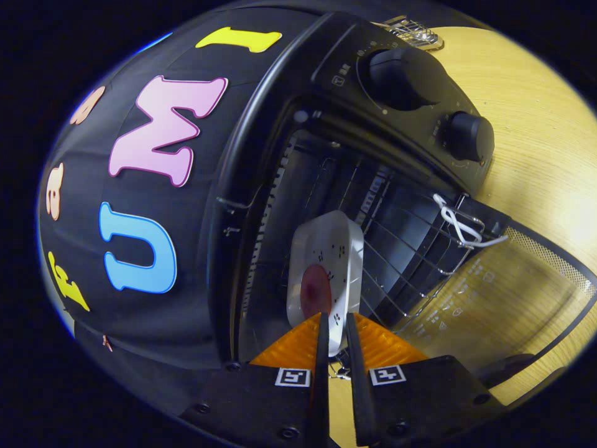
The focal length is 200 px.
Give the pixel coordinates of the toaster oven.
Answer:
(331,186)

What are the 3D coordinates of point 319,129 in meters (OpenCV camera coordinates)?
(0.007, -0.044, 0.075)

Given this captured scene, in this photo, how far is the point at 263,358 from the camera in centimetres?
7.6

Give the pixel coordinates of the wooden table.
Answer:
(555, 155)

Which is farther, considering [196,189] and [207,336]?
[207,336]

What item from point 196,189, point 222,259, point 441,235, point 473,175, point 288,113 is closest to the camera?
point 288,113

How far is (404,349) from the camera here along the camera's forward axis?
0.235 ft

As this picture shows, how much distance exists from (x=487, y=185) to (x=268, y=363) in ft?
0.749

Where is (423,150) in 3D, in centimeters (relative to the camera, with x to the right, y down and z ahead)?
(6.3, -4.6, 8.6)

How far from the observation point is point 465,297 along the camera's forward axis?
0.399ft

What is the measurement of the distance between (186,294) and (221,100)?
695 millimetres

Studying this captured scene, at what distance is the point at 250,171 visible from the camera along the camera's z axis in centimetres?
7.1

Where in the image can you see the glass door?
(505, 298)

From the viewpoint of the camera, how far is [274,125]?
0.065 metres

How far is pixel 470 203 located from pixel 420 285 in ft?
0.296

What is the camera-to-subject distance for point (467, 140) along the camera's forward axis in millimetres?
75

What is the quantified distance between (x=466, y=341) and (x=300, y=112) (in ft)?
0.739

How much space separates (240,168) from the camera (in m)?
0.070

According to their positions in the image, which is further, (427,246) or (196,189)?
(196,189)

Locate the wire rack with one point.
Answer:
[406, 262]

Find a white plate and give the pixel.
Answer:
(331, 262)

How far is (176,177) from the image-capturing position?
486 mm
